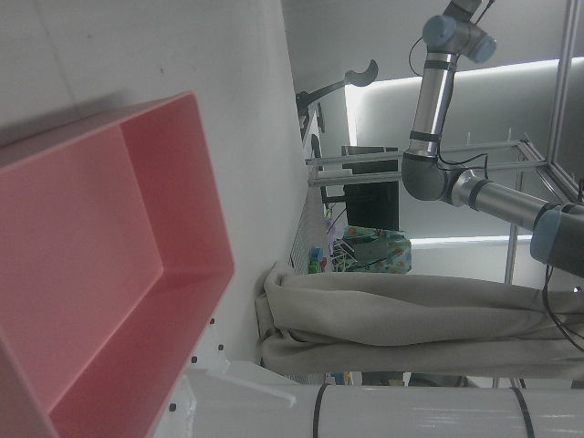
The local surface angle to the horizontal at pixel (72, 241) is 1 deg.
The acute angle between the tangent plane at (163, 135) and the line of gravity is 1 deg.
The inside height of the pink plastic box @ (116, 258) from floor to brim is 10.0 centimeters.
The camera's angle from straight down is 78 deg.
